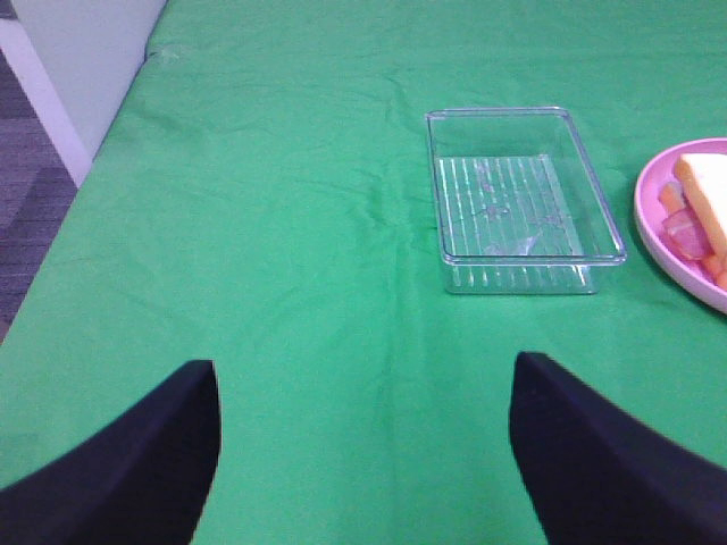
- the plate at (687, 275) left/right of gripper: Right.
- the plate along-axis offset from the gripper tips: 29 cm.
